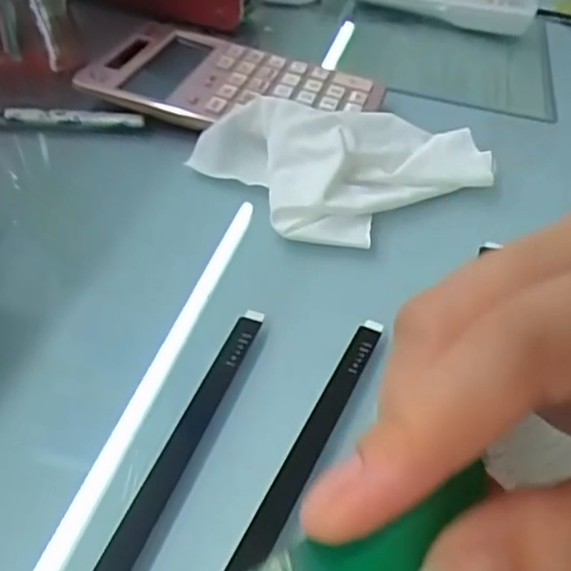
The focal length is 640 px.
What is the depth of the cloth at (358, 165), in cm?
36.3
